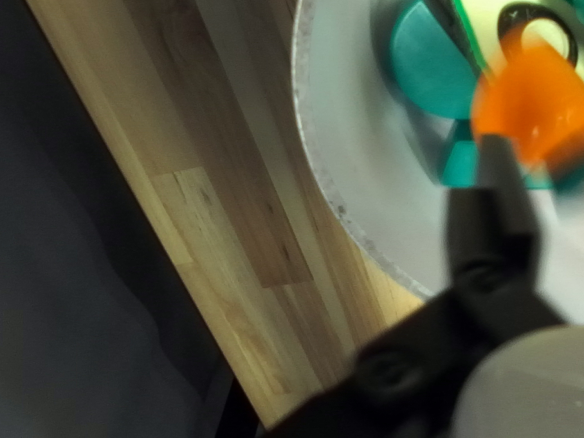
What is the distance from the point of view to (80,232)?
1.619 feet

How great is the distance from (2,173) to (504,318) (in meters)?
0.396

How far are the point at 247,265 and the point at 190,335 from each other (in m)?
0.186

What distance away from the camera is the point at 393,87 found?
240mm

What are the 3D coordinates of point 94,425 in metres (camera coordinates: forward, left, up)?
(0.480, 0.128, -0.135)

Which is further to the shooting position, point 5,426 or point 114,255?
point 114,255

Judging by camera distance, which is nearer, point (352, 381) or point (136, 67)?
point (352, 381)

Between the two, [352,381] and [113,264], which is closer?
[352,381]

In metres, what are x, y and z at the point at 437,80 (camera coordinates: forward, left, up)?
(0.228, -0.050, 0.048)

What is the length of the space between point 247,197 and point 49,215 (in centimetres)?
14.5

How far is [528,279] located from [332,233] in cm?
30.9

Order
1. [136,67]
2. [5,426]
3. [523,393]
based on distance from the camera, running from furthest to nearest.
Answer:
[5,426], [136,67], [523,393]

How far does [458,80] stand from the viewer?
225mm

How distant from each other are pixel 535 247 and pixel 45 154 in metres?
0.414

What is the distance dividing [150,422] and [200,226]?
0.628 feet

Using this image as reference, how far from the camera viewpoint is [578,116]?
18.6 cm

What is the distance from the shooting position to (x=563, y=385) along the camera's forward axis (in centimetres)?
7.0

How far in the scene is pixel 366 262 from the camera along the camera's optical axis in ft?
1.393

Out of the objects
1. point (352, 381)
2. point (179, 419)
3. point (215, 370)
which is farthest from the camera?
point (215, 370)

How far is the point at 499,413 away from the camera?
69 millimetres

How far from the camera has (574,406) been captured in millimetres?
67

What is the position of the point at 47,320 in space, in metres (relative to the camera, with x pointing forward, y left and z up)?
(0.455, 0.151, -0.063)

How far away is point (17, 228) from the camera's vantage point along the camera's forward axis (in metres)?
0.441
